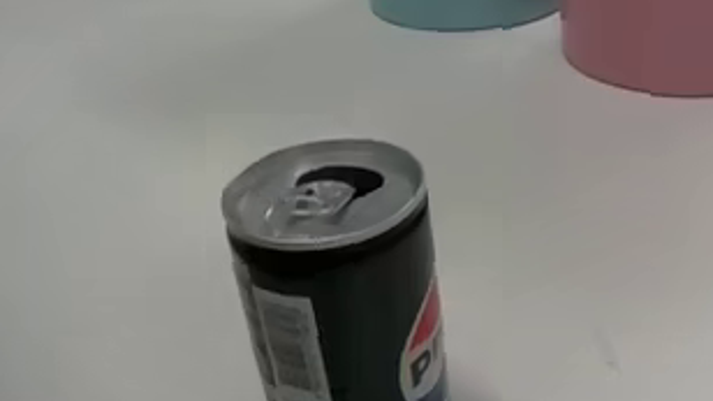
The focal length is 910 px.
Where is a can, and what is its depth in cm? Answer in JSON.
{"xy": [341, 339], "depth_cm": 22.7}
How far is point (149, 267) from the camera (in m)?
0.394
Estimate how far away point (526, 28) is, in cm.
60.8
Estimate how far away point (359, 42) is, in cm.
60.8
